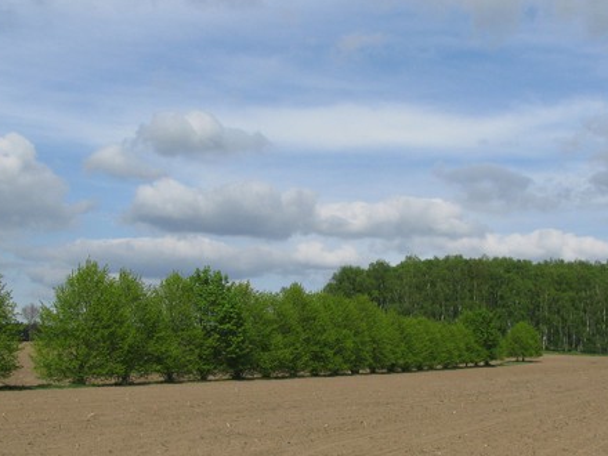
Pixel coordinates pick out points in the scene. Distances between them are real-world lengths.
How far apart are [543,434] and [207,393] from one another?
2170 cm

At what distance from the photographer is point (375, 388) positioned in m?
48.3

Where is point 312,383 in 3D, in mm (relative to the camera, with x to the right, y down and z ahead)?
(550, 9573, 54568)

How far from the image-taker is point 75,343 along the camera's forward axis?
157 feet

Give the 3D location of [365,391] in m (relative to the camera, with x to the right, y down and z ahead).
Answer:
(3.16, 8.44, 45.57)

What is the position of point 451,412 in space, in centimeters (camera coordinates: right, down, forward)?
(518, 650, 3103)

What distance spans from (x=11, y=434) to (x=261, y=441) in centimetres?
650

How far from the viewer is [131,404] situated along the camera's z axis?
3389 cm

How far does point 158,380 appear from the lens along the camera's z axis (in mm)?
56025

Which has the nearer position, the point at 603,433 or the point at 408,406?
the point at 603,433

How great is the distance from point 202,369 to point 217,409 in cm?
2446

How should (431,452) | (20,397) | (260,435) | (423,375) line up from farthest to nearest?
(423,375)
(20,397)
(260,435)
(431,452)

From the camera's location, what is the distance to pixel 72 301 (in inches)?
1896

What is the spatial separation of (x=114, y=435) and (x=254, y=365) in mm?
37111

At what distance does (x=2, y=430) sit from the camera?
2377 cm

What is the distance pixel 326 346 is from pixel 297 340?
404 centimetres

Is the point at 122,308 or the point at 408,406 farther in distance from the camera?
the point at 122,308

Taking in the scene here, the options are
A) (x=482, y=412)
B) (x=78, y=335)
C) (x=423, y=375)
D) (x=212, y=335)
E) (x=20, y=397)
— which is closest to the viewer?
(x=482, y=412)

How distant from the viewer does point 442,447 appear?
2033 cm

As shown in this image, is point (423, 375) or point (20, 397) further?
point (423, 375)

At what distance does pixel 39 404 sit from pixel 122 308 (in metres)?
16.6

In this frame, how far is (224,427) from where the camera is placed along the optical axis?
2523 centimetres

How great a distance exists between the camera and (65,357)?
48.1 meters
